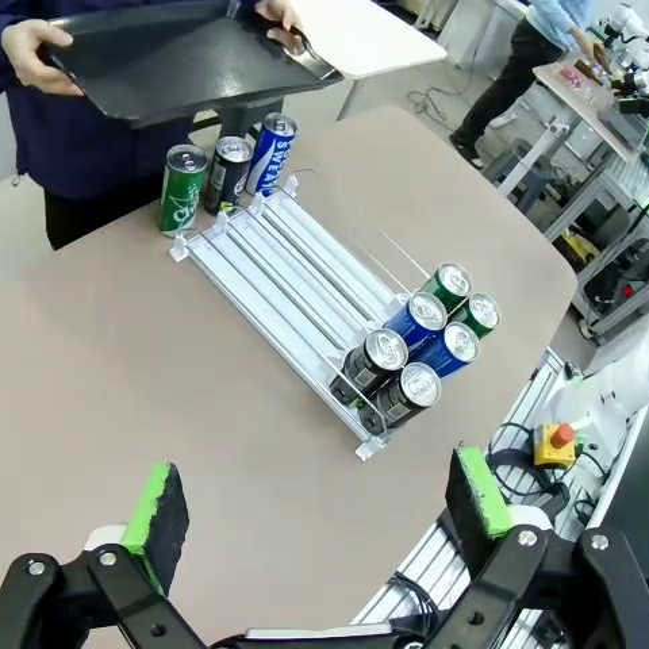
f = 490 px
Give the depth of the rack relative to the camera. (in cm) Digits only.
69.3

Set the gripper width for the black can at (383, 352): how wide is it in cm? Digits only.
5.0

